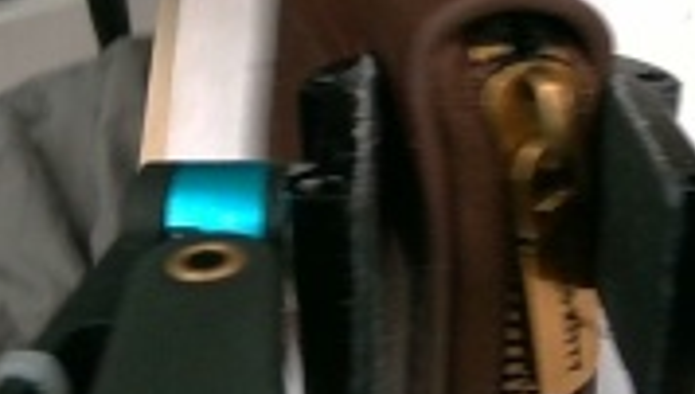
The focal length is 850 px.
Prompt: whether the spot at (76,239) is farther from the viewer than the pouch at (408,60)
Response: Yes

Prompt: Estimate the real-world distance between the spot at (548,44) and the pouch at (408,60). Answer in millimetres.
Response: 17 mm

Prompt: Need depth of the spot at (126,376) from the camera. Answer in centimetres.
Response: 6.2 cm

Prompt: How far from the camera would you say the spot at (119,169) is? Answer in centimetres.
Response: 34.8 cm

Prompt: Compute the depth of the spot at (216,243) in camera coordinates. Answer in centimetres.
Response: 7.8 cm

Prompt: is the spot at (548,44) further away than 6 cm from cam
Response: Yes

